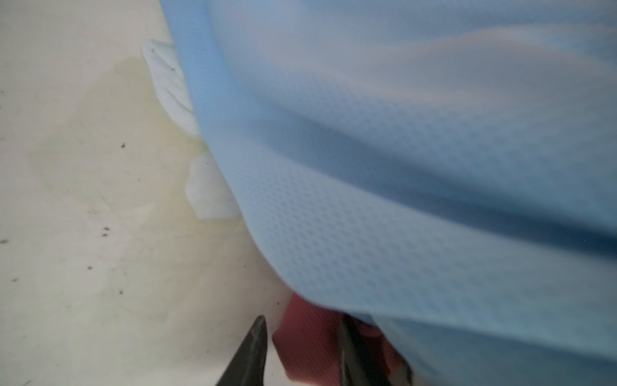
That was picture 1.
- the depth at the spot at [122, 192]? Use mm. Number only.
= 93
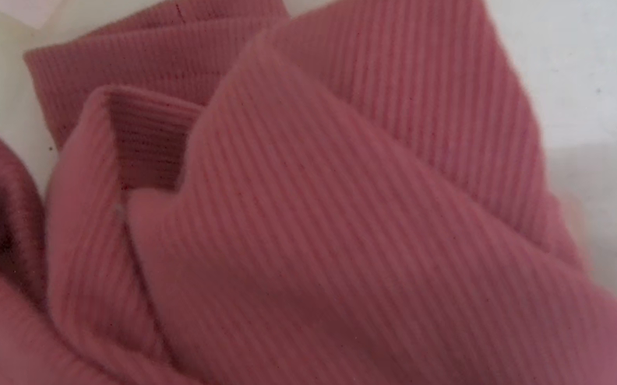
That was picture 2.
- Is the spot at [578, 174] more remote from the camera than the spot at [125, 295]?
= yes
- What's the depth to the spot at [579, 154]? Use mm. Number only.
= 123
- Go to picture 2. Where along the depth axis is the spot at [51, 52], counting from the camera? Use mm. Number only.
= 125
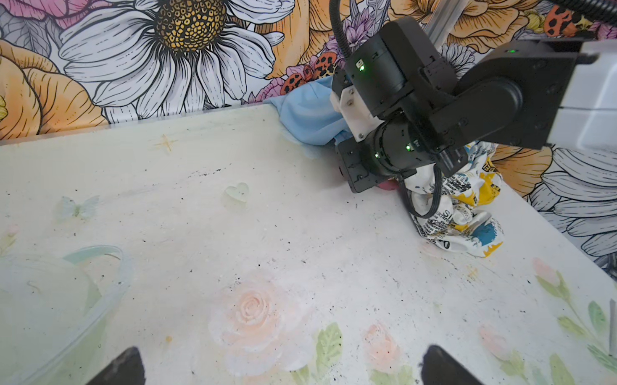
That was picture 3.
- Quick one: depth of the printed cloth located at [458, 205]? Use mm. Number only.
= 448
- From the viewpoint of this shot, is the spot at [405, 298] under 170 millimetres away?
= no
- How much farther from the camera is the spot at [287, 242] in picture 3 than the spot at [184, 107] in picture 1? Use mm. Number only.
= 269
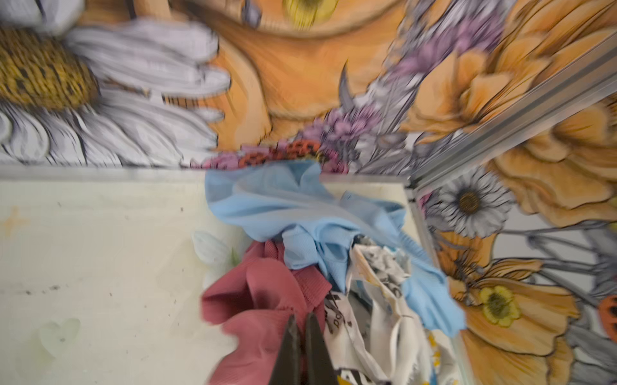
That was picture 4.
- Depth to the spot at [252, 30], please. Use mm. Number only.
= 180
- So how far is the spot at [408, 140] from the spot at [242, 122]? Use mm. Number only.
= 267
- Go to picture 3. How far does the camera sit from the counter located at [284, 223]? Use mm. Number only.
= 391
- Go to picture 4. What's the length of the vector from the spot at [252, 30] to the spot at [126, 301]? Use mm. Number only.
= 300
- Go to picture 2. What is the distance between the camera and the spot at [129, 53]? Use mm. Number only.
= 122
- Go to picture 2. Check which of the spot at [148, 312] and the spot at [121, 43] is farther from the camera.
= spot at [121, 43]
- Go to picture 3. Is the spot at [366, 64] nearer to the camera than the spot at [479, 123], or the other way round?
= spot at [479, 123]
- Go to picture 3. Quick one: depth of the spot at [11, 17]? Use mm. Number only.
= 293
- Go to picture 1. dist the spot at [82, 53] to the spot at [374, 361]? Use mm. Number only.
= 160
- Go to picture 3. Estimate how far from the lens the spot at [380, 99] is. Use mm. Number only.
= 280
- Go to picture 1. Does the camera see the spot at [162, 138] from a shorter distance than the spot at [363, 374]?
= no
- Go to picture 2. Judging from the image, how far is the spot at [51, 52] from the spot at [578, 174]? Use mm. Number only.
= 127
